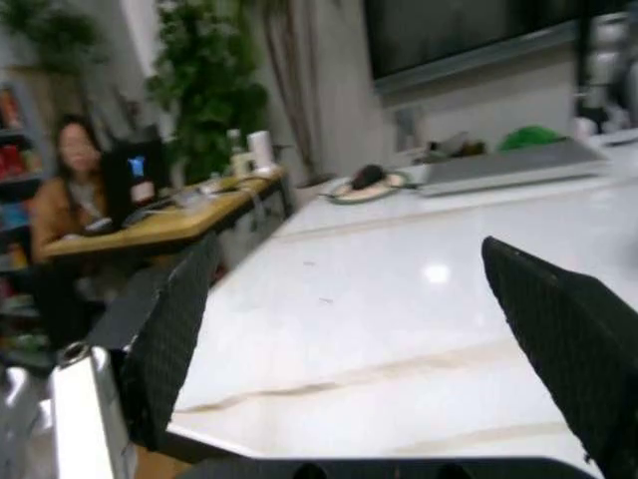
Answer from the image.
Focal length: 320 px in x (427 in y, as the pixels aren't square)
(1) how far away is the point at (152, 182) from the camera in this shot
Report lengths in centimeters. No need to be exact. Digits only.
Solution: 153
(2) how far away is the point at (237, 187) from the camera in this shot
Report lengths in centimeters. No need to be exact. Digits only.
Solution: 152
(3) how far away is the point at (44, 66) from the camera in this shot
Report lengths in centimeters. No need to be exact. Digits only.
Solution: 292
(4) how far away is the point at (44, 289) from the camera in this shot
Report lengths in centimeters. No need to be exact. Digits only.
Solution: 183
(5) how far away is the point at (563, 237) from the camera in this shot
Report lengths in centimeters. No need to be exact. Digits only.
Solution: 42
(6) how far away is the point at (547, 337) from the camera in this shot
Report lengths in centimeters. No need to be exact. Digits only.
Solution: 9
